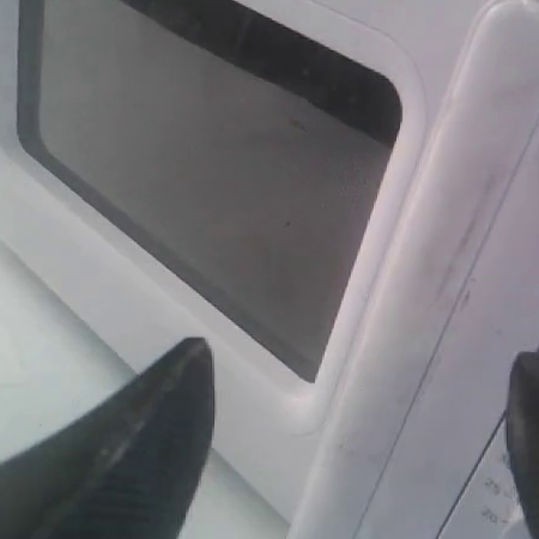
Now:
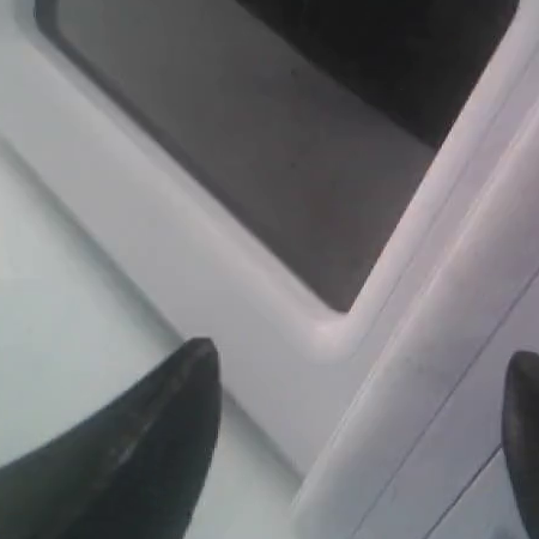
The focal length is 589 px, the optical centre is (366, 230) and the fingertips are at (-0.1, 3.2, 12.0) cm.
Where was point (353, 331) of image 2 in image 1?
[317, 404]
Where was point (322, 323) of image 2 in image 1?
[292, 395]
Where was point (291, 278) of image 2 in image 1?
[263, 349]
